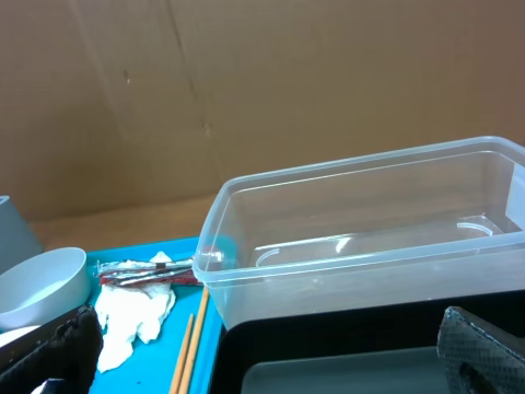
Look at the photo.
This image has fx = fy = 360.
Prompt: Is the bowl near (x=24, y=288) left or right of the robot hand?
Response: Left

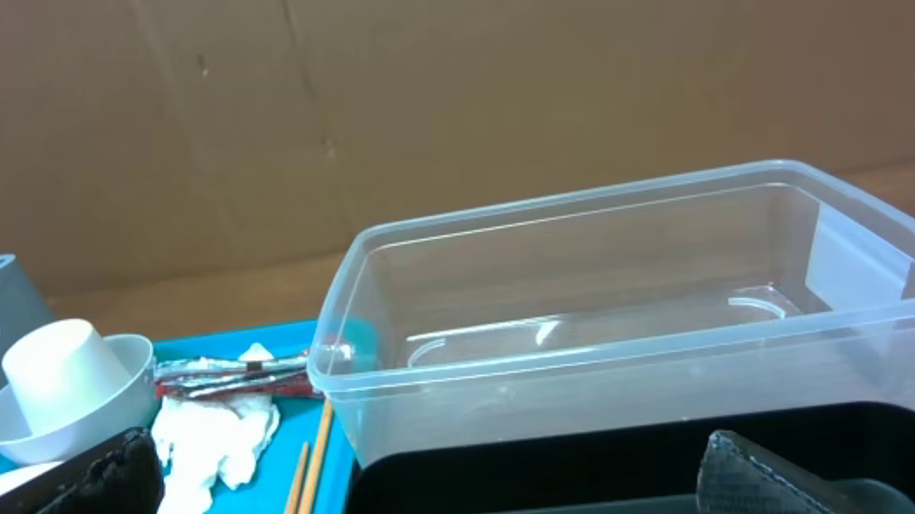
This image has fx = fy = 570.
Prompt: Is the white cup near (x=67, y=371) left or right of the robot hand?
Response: Left

